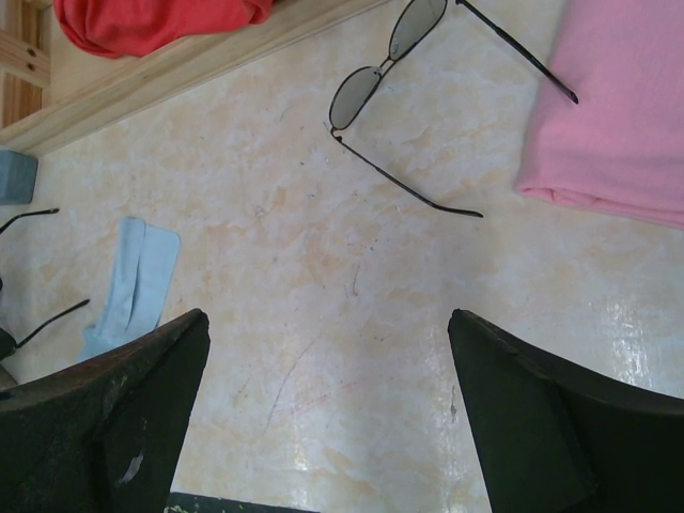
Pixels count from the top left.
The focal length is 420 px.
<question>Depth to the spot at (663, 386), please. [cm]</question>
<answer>About 26.2 cm.</answer>
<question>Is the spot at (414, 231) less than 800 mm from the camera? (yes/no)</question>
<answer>Yes.</answer>
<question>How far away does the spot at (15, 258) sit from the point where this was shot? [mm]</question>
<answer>About 563 mm.</answer>
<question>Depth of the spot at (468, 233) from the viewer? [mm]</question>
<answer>About 323 mm.</answer>
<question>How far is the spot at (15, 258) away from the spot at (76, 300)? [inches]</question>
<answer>About 5.8 in.</answer>
